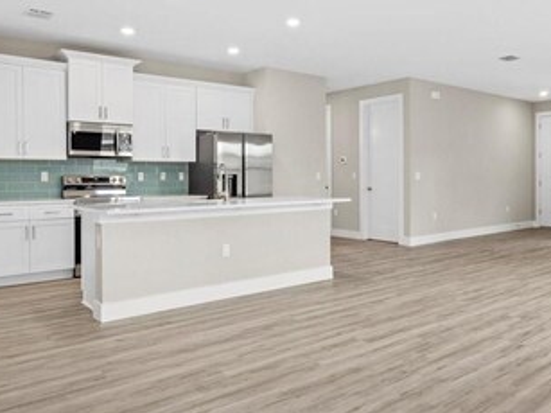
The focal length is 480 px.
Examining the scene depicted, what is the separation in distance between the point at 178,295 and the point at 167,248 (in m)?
0.44

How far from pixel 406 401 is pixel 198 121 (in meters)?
5.23

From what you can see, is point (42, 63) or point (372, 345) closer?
point (372, 345)

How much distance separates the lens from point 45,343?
371cm

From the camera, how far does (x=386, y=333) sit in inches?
143

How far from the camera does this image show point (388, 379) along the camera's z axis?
2.82m

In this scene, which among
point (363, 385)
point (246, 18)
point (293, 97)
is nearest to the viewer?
point (363, 385)

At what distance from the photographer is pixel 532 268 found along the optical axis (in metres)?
5.89

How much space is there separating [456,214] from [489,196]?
3.74 feet

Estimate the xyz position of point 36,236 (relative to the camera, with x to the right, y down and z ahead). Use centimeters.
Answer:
(-267, 32, 573)

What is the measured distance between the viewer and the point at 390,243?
8368mm

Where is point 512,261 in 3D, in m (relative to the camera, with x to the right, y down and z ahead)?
(3.32, 0.75, 6.41)

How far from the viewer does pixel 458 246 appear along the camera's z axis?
7.83 meters

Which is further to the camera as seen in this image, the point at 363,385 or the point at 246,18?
the point at 246,18

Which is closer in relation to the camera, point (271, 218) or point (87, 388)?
point (87, 388)

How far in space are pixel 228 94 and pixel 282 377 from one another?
5067mm

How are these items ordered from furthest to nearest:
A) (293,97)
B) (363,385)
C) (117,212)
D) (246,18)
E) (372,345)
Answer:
(293,97)
(246,18)
(117,212)
(372,345)
(363,385)

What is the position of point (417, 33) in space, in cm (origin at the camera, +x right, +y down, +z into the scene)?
(171, -207, 545)

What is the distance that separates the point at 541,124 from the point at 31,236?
10.0 meters

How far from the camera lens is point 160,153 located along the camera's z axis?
6.69 metres

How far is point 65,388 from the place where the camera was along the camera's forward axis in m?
2.91

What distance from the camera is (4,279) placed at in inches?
224

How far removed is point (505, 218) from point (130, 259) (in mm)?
8240
